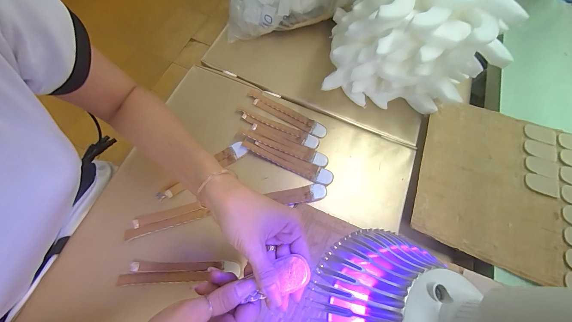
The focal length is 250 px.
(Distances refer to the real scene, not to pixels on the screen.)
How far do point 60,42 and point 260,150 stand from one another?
261 mm

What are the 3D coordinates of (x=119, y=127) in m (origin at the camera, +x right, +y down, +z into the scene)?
(-0.223, -0.045, 0.332)

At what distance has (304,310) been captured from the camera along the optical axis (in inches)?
12.42

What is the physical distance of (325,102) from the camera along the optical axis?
1.554 feet

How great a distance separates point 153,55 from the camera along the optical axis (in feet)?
4.295

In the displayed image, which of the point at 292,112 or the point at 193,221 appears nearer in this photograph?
the point at 193,221

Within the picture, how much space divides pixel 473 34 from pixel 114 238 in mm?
560

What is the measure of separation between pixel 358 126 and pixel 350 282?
376 millimetres

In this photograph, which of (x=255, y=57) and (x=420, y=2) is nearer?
(x=420, y=2)

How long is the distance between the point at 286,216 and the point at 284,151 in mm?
185

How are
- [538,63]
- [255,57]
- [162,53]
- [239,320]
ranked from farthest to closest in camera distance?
[162,53] > [538,63] > [255,57] > [239,320]

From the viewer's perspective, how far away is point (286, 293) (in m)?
0.230

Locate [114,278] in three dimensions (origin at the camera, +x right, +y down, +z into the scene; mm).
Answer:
(-224, 153, 322)

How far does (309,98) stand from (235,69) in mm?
153

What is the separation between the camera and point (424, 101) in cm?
44.6

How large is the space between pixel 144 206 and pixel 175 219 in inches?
1.90

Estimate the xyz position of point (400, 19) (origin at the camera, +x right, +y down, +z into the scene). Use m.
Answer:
(0.159, -0.197, 0.343)

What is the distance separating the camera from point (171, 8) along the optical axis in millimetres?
1402

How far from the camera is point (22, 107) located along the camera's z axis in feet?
0.649

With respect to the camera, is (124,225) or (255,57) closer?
(124,225)

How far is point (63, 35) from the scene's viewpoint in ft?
0.731

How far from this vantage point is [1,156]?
18.6 cm

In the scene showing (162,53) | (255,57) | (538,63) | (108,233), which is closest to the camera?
(108,233)
